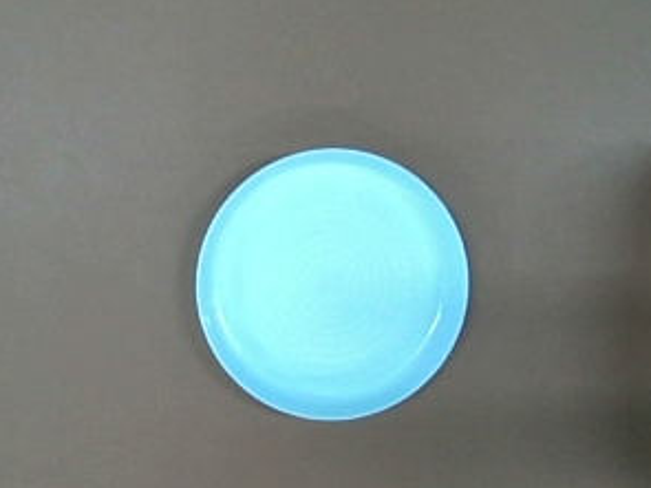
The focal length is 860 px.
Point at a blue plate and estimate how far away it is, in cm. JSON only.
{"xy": [334, 263], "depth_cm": 59.7}
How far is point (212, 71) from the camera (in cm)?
58.9
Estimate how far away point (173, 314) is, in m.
0.605
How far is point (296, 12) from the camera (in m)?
0.586
